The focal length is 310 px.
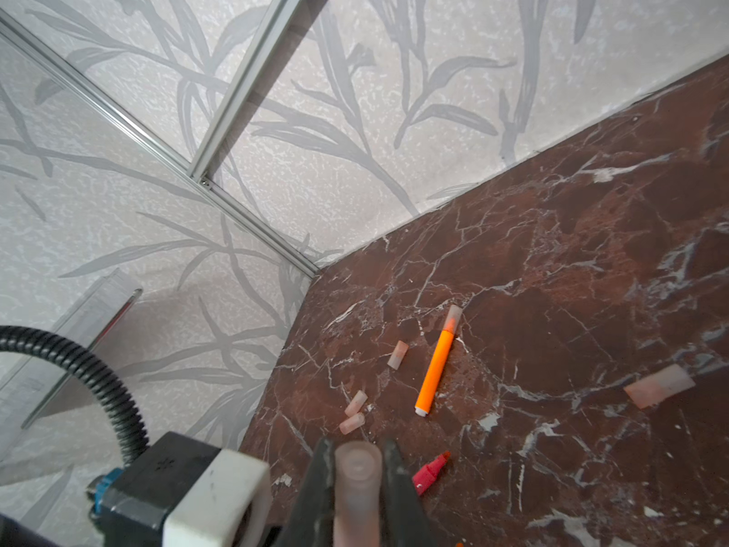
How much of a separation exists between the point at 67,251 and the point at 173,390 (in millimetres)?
331

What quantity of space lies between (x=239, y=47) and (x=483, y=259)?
0.515 metres

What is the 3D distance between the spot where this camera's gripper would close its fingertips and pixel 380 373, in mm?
369

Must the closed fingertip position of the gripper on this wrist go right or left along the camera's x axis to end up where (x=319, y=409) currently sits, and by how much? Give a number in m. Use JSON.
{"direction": "left", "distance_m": 0.072}

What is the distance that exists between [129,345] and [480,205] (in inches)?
28.11

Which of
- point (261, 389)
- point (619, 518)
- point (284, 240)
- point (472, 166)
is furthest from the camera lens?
point (284, 240)

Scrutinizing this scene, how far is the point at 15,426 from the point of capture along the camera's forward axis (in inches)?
16.41

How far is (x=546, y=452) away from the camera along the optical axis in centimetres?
25.7

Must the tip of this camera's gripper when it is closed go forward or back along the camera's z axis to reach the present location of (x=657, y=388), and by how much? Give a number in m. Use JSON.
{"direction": "forward", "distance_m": 0.127}

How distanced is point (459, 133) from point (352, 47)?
212 millimetres

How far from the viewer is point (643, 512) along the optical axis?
20.3 cm

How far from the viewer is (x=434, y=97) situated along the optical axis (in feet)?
1.632

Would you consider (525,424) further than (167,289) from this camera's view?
No

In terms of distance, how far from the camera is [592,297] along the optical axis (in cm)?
30.0

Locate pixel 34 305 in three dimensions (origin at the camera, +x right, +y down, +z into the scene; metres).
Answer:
(-0.596, 0.054, 0.530)

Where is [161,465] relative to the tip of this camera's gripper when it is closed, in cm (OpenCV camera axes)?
(-6.7, 1.2, 1.1)

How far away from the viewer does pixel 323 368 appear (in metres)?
0.571

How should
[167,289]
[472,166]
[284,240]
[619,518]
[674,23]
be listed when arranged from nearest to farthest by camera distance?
[619,518], [674,23], [472,166], [167,289], [284,240]

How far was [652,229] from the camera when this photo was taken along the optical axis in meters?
0.297

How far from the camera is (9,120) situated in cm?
56.5

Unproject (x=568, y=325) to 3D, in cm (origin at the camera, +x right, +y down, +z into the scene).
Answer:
(19.4, 4.6, 30.1)

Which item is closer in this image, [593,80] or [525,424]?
[525,424]

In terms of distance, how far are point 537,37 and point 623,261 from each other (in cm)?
29.8

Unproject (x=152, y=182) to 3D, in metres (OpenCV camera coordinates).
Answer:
(-0.502, -0.202, 0.710)

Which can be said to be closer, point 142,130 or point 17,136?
point 17,136

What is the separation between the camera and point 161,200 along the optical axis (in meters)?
0.714

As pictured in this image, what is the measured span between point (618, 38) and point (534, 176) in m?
0.165
